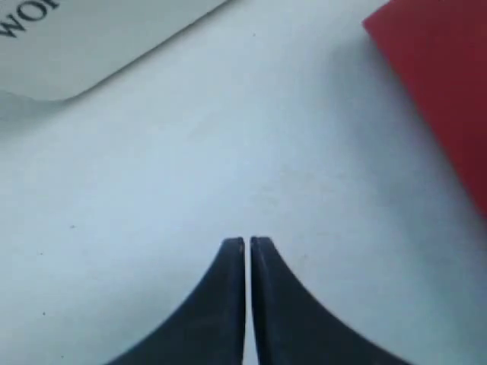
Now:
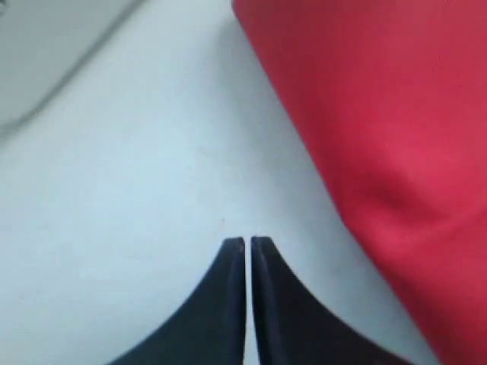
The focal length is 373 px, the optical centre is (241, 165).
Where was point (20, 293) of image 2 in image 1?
[26, 304]
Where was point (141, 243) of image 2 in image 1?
[188, 270]
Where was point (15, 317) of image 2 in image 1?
[16, 332]
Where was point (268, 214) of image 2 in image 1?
[359, 262]
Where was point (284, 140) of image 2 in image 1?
[391, 175]
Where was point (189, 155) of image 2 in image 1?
[262, 175]
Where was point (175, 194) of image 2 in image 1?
[239, 218]
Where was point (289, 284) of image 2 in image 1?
on the gripper
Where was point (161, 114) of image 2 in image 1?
[233, 122]
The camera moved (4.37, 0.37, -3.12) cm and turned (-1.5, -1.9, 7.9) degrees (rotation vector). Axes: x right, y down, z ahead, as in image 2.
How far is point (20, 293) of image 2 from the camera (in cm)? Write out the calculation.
Match in image 1: (26, 304)
Lens distortion: small
Without the rotation = (26, 304) rotated by (1.5, 1.9, -7.9) degrees = (64, 317)
Disparity in x = 64 - 20 = 44 px
Pixels from centre = 64 - 241 = -177 px
Depth = (focal length * move right - pixels from centre * move ahead) / disparity = (373 * 4.37 - (-177) * (-3.12)) / 44 = (1630.01 - 552.24) / 44 = 1077.77 / 44 = 24.5 cm
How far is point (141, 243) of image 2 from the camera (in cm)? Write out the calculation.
Match in image 1: (188, 270)
Lens distortion: small
Without the rotation = (188, 270) rotated by (1.5, 1.9, -7.9) degrees = (215, 265)
Disparity in x = 215 - 141 = 74 px
Pixels from centre = 215 - 241 = -26 px
Depth = (focal length * move right - pixels from centre * move ahead) / disparity = (373 * 4.37 - (-26) * (-3.12)) / 74 = (1630.01 - 81.12) / 74 = 1548.89 / 74 = 20.9 cm
